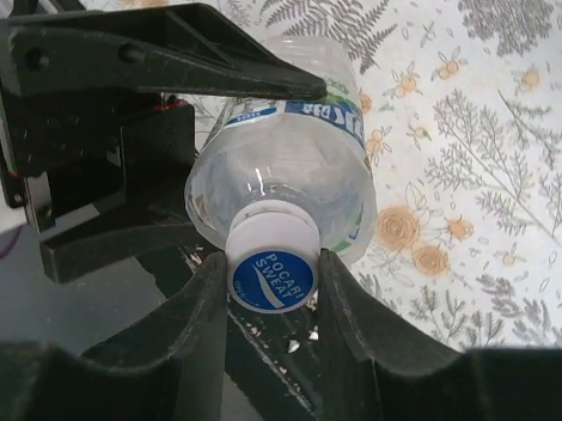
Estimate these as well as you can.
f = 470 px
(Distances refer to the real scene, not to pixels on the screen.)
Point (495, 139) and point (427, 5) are 12 cm apart.
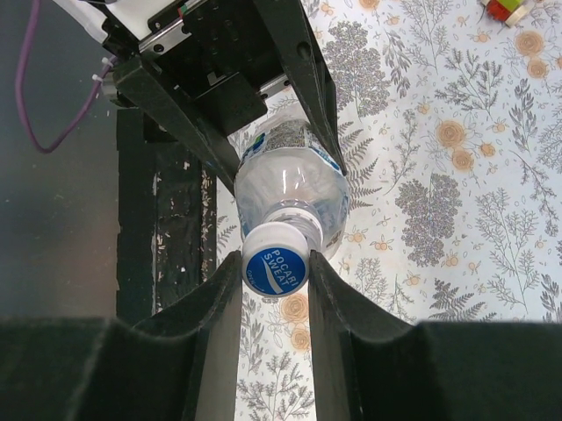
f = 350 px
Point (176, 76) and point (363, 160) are 32 cm apart.
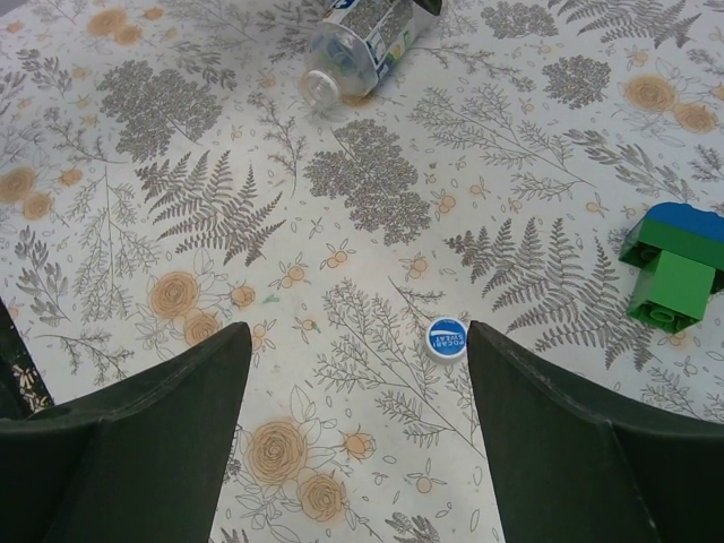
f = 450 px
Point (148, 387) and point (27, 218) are 41 cm apart.
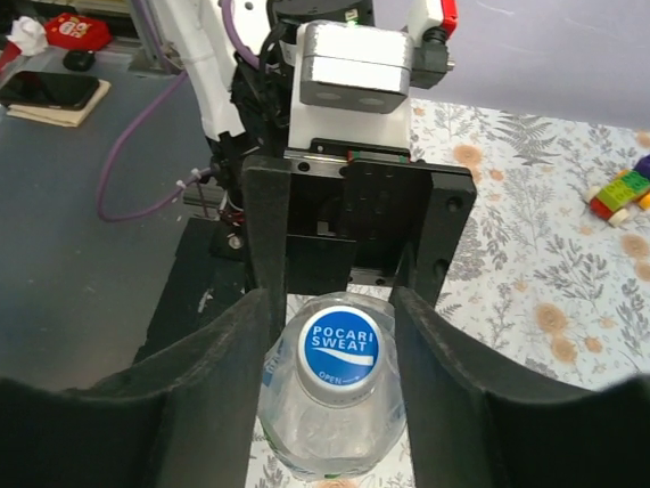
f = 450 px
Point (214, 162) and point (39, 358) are 30 cm apart.
